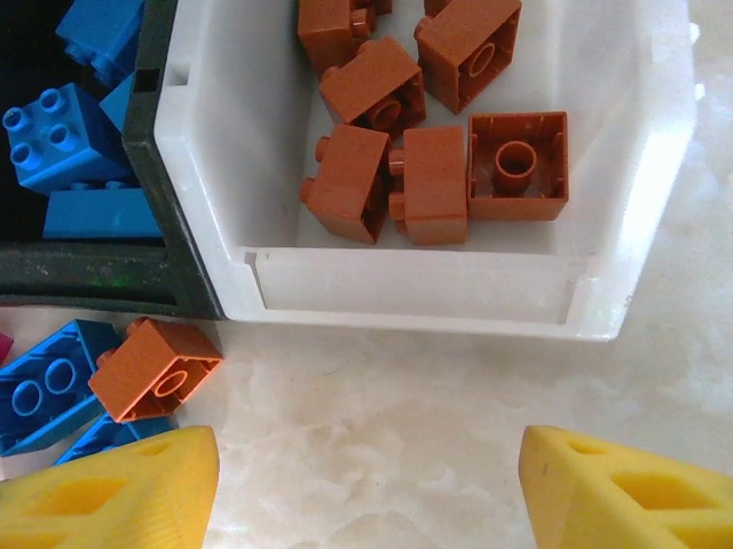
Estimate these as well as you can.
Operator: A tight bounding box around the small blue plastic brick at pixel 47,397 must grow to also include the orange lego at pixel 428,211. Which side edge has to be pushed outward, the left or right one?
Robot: right
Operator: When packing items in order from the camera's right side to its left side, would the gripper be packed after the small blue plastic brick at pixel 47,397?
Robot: no
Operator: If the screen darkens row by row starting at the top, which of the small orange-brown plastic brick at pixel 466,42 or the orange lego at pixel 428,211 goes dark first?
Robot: the small orange-brown plastic brick
